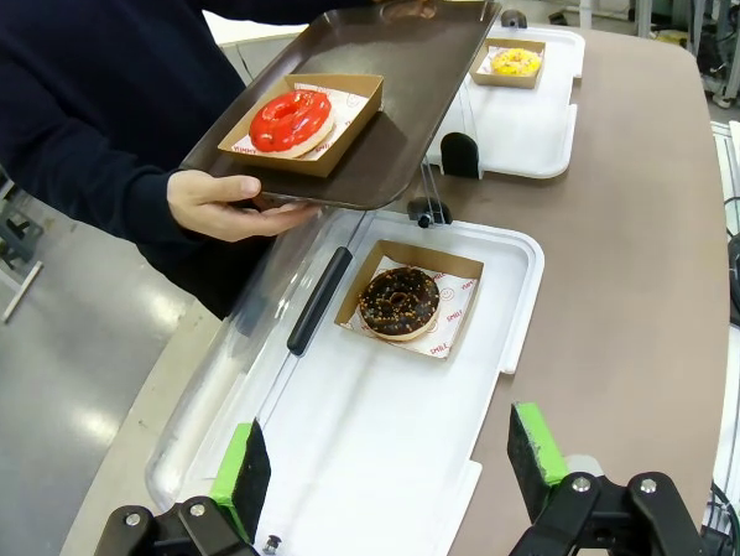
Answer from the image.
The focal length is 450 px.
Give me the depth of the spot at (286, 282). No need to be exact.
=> About 56cm
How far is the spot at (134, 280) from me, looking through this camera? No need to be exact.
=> About 208cm
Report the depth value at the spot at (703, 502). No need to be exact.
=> About 33cm
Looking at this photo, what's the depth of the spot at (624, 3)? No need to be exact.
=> About 226cm
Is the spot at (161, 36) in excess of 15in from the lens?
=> Yes
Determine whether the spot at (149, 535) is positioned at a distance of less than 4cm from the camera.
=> No
